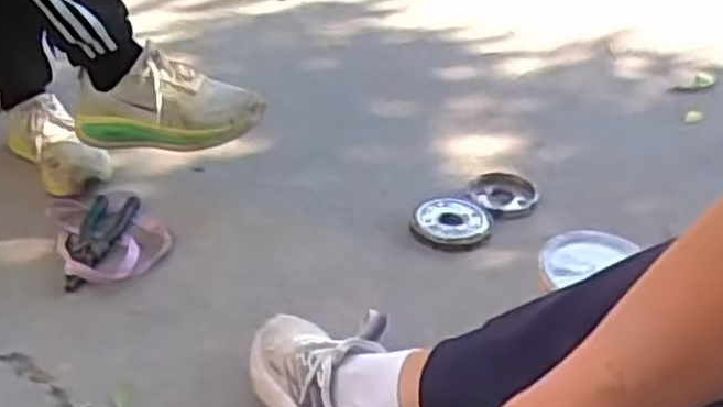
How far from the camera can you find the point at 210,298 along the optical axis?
1003 millimetres

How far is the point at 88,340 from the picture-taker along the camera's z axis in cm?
95.4

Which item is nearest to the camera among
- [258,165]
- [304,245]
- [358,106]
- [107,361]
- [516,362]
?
[516,362]

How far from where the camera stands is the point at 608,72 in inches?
60.80

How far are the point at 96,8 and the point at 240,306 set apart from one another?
40.5 centimetres

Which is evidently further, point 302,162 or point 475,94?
point 475,94

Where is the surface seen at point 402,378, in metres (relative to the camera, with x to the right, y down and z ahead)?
(0.033, 0.150, 0.732)

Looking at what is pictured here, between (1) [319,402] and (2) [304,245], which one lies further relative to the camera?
(2) [304,245]

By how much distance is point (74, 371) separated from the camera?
0.916 m

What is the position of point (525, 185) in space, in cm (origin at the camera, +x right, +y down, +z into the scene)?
(23.0, -2.7, 122.2)

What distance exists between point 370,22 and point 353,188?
22.52 inches

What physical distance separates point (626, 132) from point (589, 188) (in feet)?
0.542

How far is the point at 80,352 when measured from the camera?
937mm

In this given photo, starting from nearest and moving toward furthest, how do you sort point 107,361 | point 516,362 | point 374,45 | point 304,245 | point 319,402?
point 516,362, point 319,402, point 107,361, point 304,245, point 374,45

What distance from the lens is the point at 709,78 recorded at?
59.52 inches

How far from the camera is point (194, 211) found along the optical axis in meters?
1.135

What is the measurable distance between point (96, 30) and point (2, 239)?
31.9 cm

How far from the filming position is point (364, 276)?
105.9cm

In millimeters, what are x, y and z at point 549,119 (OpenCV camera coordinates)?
(306, -139, 1415)

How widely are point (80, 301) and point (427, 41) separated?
2.987 ft

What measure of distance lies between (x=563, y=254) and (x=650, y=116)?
0.580 metres

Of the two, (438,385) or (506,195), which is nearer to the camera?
(438,385)

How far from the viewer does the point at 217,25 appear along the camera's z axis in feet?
5.269
